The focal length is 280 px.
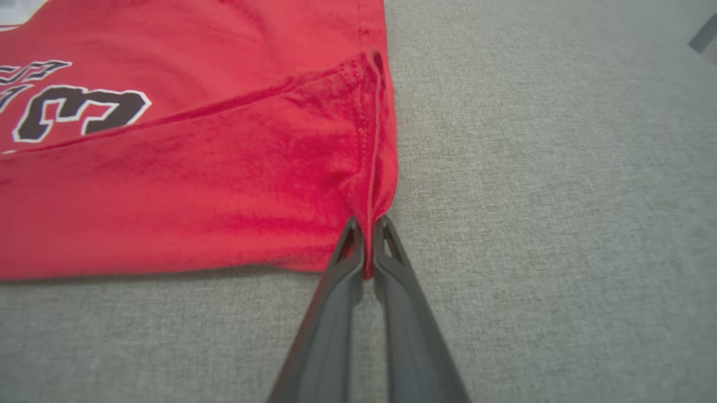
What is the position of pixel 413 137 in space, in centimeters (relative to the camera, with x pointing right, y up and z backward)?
(2.9, 3.3, -14.5)

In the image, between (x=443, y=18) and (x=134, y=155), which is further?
(x=443, y=18)

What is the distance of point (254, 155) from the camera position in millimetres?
127

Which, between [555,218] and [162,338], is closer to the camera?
[162,338]

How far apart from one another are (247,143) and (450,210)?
0.324ft

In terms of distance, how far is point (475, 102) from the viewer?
0.16 m

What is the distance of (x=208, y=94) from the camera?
0.486ft

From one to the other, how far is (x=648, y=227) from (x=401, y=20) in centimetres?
20.1

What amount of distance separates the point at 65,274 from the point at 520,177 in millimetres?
205

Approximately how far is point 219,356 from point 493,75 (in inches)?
8.12

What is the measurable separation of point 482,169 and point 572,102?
84 millimetres

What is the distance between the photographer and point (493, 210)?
125 millimetres

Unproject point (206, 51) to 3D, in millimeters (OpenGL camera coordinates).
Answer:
(-97, 95, -173)

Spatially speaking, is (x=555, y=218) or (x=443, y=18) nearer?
(x=555, y=218)

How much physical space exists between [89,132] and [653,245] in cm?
27.5

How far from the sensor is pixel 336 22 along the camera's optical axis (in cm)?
18.4

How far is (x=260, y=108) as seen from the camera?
0.14 m

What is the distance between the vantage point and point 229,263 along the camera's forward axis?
0.11 m

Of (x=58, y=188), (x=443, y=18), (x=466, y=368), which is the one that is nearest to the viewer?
(x=466, y=368)

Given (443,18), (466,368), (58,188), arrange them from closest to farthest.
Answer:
(466,368) < (58,188) < (443,18)

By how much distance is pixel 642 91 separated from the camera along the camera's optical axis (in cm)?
17.2

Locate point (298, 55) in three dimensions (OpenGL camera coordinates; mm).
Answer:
(-36, 88, -166)

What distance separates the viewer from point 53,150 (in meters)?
0.12
